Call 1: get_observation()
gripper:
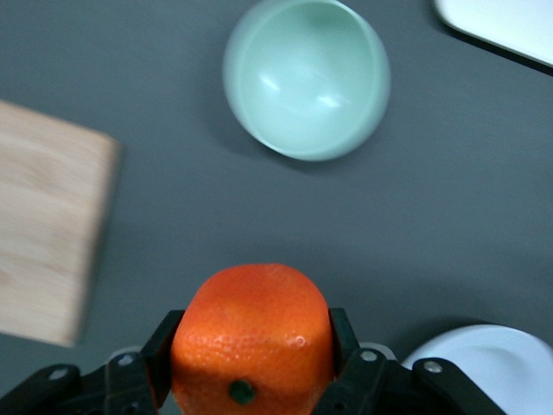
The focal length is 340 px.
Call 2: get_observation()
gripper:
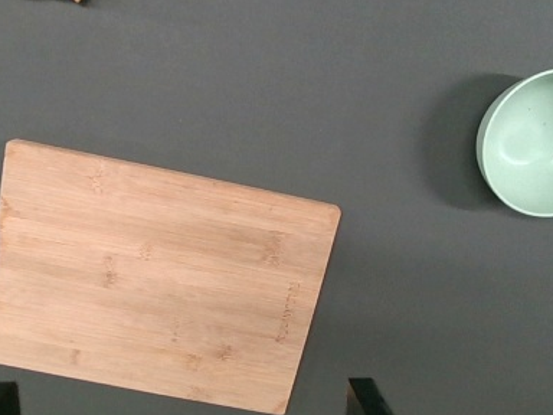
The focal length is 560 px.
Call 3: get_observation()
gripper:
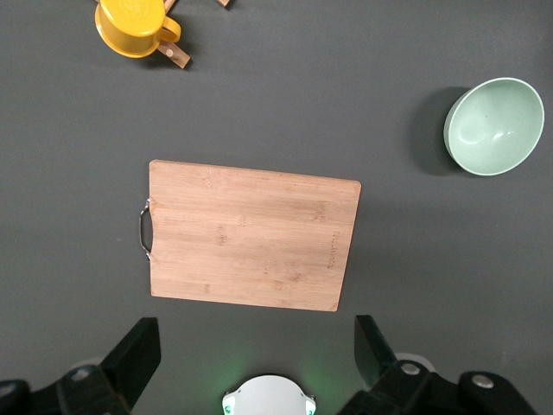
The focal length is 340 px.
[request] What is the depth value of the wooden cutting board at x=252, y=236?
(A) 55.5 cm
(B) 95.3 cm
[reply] A
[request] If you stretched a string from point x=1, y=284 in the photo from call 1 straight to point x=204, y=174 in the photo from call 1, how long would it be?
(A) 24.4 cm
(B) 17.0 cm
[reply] A
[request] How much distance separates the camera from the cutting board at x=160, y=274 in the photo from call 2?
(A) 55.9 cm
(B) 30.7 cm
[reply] A
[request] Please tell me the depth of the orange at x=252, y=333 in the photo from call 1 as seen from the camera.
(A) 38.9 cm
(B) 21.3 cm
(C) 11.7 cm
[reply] C
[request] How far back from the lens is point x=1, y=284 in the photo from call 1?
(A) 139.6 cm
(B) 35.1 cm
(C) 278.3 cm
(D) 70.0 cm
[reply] B
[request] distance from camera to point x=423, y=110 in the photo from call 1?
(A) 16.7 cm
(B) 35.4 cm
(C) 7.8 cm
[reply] B
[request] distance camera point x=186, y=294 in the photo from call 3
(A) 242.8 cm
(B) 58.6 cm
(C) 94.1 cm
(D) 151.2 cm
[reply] B
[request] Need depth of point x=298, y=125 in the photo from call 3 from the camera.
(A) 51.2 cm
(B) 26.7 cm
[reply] A
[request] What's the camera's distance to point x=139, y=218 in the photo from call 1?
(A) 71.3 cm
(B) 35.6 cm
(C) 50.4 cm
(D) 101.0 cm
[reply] B
